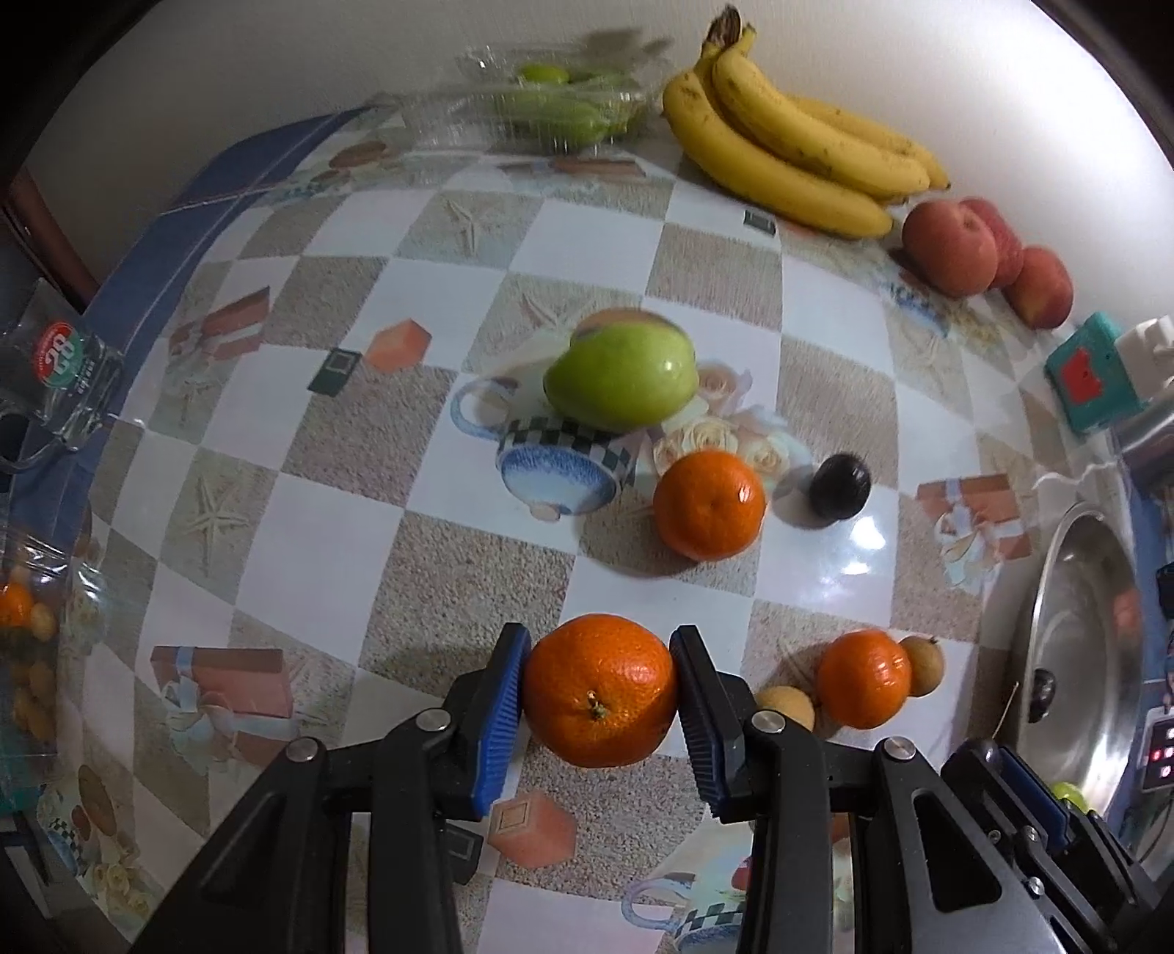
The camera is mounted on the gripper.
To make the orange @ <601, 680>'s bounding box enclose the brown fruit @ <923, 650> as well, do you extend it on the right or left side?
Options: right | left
right
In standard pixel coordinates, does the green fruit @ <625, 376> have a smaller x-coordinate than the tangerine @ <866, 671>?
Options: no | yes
yes
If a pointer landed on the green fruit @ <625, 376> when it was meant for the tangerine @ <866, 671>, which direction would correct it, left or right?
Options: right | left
right
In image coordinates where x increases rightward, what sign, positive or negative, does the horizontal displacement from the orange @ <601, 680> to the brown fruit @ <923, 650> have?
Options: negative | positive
positive
